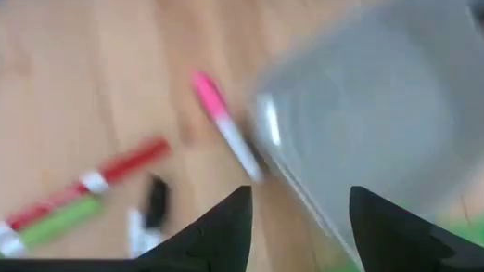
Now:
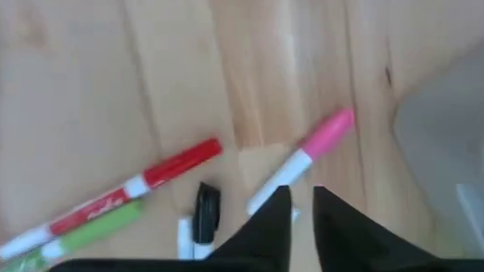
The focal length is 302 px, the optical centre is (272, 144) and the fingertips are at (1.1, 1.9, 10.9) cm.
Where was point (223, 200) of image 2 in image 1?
[171, 195]
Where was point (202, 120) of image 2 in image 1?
[152, 121]
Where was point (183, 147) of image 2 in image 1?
[135, 143]
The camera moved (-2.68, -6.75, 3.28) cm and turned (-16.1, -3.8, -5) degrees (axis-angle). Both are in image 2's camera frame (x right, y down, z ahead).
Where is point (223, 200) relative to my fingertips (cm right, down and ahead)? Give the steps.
In image 1: (171, 195)
Lens distortion: small
With the camera's turn undone = (171, 195) rotated by (16.1, 3.8, 5) degrees = (193, 101)
Parallax in y = 101 − 200 = -99 px
Pixels from centre = 101 − 144 = -43 px
Depth = (focal length × move down − pixels from centre × move ahead) / parallax = (302 × (-6.75) − (-43) × 3.28) / (-99) = (-2038.5 − (-141.04)) / (-99) = -1897.46 / (-99) = 19.2 cm
Right of the camera = (x − centre x) × depth / focal length = (223 − 272) × 19.2 / 302 = -3.1 cm
Down from the camera = (y − centre y) × depth / focal length = (200 − 144) × 19.2 / 302 = 3.6 cm
Offset = (right, down, depth) − fingertips = (-3.1, 3.6, 19.2) − (1.1, 1.9, 10.9) = (-4.2, 1.7, 8.3) cm
Would closing now pinch that exact spot? no
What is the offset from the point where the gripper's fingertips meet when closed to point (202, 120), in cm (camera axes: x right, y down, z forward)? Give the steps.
In image 1: (152, 121)
Lens distortion: small
With the camera's turn undone = (152, 121) rotated by (16.1, 3.8, 5) degrees = (174, 23)
Parallax in y = 23 − 120 = -97 px
Pixels from centre = 23 − 144 = -121 px
Depth = (focal length × move down − pixels from centre × move ahead) / parallax = (302 × (-6.75) − (-121) × 3.28) / (-97) = (-2038.5 − (-396.88)) / (-97) = -1641.62 / (-97) = 16.9 cm
Right of the camera = (x − centre x) × depth / focal length = (202 − 272) × 16.9 / 302 = -3.9 cm
Down from the camera = (y − centre y) × depth / focal length = (120 − 144) × 16.9 / 302 = -1.3 cm
Offset = (right, down, depth) − fingertips = (-3.9, -1.3, 16.9) − (1.1, 1.9, 10.9) = (-5.0, -3.2, 6.0) cm
Would closing now pinch that exact spot? no
